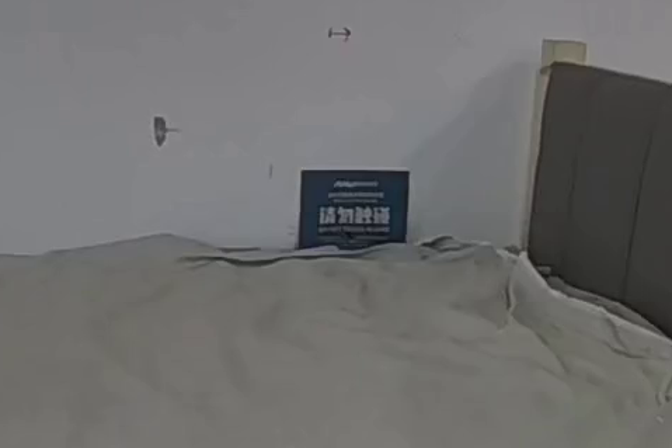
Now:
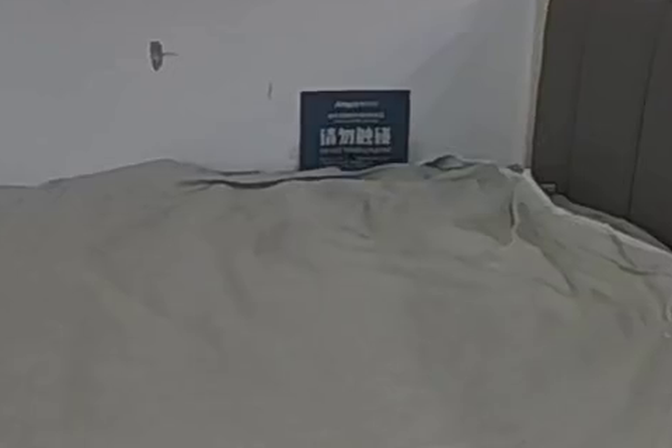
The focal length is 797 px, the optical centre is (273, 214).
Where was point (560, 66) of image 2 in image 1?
[557, 149]
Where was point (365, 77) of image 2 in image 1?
[365, 157]
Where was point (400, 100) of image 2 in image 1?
[399, 180]
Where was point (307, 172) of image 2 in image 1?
[306, 250]
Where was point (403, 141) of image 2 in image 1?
[401, 221]
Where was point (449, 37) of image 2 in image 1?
[448, 118]
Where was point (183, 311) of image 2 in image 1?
[182, 387]
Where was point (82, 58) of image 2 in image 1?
[86, 130]
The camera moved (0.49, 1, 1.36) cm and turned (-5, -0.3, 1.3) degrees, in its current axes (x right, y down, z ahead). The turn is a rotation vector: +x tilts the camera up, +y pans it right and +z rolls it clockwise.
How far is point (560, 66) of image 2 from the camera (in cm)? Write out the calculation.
In image 1: (557, 149)
Lens distortion: too large to triangulate
Estimated depth ≈ 107.7 cm
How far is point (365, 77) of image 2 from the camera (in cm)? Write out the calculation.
In image 1: (365, 157)
Lens distortion: small
With the camera's turn undone = (365, 157) rotated by (5, 0.3, -1.3) degrees = (368, 84)
Disparity in y = 84 − 77 = 7 px, too small to triangulate
Estimated depth ≈ 122.9 cm
